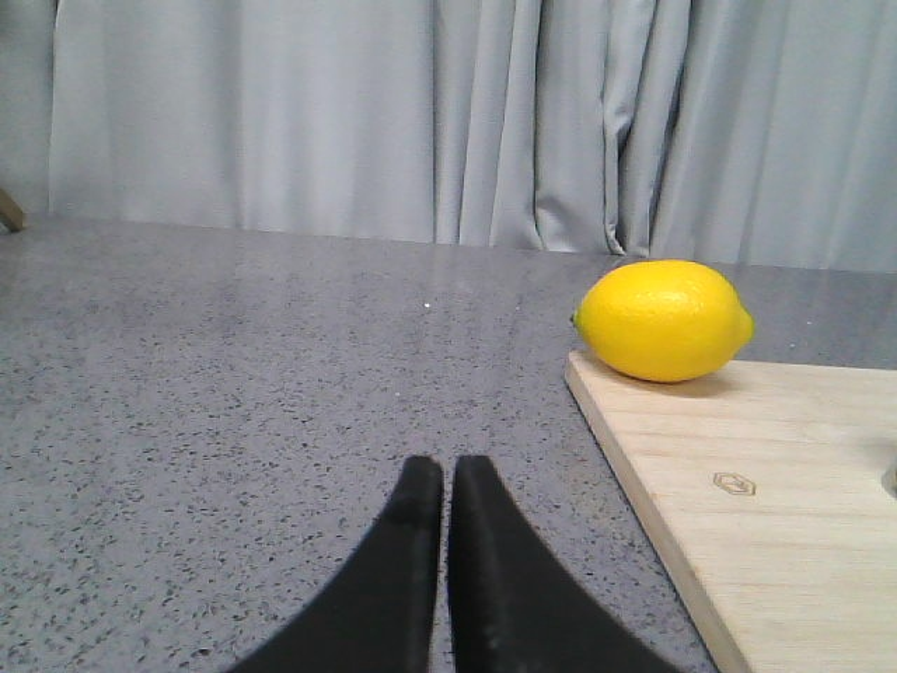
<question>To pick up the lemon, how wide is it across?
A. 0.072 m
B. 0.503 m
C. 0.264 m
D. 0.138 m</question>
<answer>A</answer>
